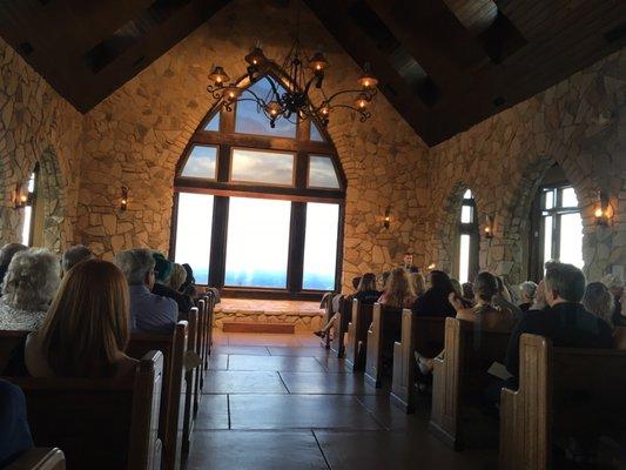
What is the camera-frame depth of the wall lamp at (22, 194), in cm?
653.5
